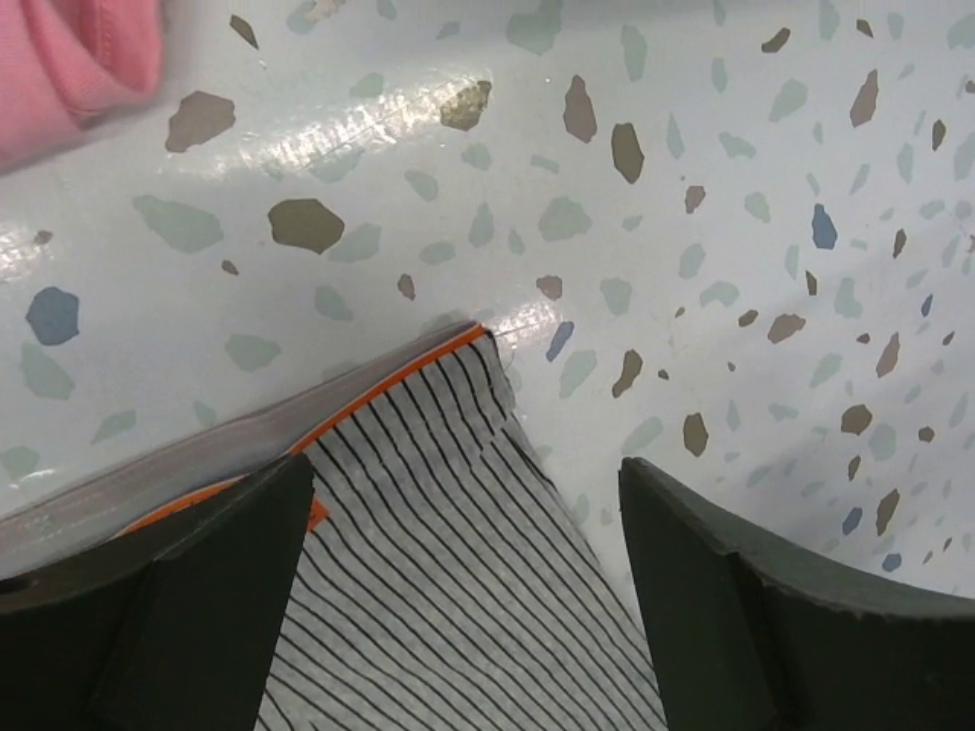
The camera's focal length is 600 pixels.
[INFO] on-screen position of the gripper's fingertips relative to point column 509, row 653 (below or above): above
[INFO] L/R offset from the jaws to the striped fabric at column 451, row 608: left: 1 centimeter
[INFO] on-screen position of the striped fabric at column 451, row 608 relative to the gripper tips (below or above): below
